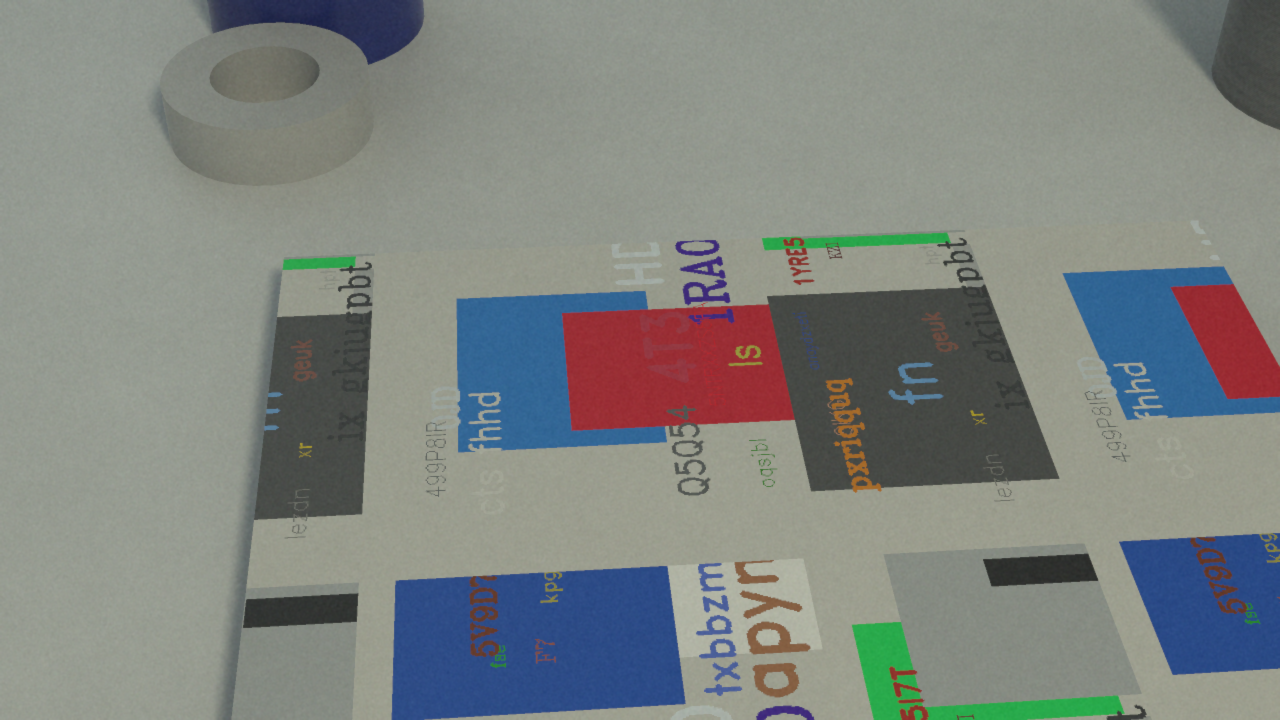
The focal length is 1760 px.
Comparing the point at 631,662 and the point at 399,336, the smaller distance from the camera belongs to the point at 631,662.
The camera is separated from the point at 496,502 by 38.9 cm.
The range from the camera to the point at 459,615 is 36.4 cm.
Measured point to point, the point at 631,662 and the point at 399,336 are 11.7 cm apart.
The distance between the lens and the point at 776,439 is 40.6 cm.
